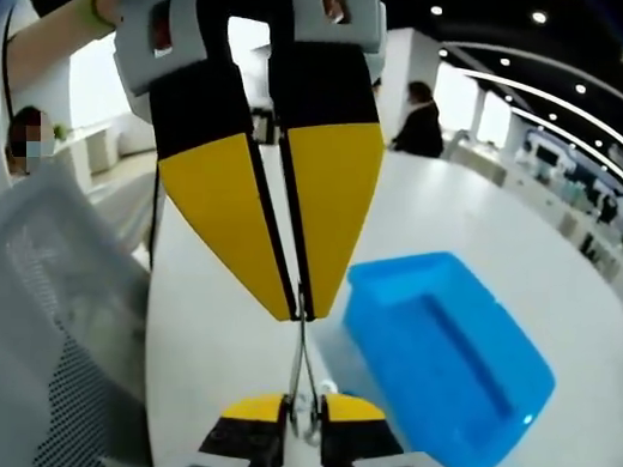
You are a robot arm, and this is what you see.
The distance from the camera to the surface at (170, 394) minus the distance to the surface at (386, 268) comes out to -0.070 meters.
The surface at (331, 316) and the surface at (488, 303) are 0.143 meters apart.
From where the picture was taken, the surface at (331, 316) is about 0.210 meters away.
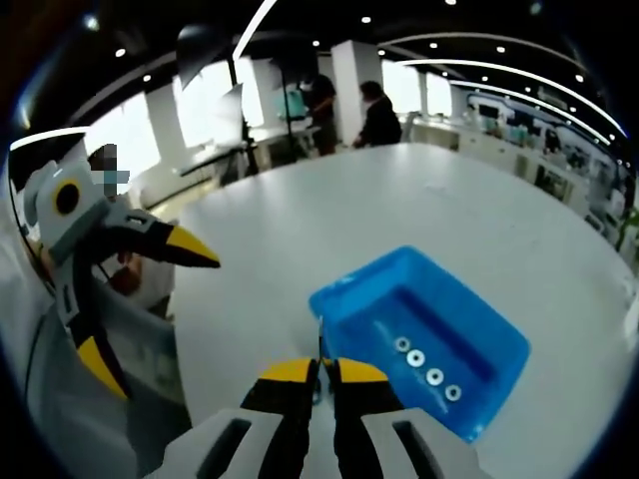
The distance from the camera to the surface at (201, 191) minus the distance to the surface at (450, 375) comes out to 2.971 meters.
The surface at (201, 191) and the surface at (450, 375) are 3.891 meters apart.
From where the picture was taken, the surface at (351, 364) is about 0.090 meters away.
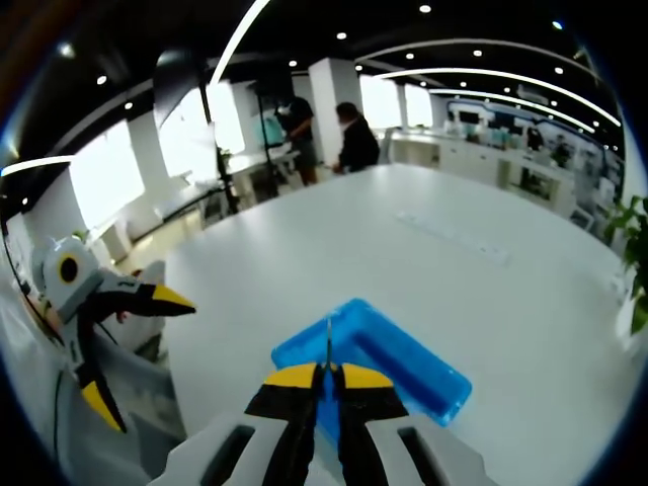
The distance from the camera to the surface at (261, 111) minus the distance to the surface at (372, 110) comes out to -2.249 meters.
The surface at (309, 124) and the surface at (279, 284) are 2.206 meters apart.
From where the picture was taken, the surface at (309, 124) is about 1.988 meters away.
